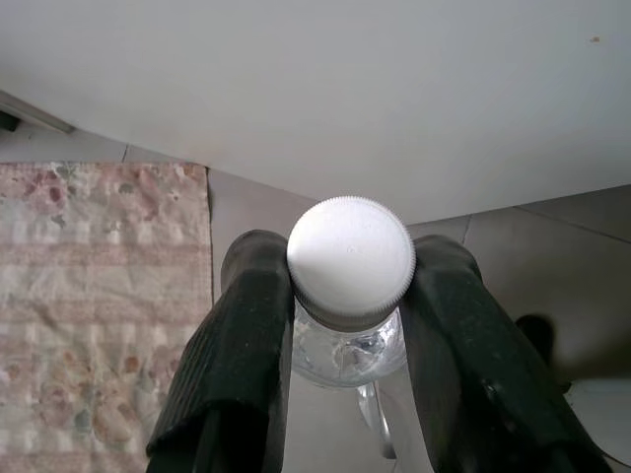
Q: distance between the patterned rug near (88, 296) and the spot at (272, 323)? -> 27.6 inches
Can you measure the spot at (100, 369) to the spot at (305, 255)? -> 27.6 inches
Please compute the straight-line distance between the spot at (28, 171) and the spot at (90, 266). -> 7.5 inches
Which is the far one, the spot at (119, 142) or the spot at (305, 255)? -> the spot at (119, 142)
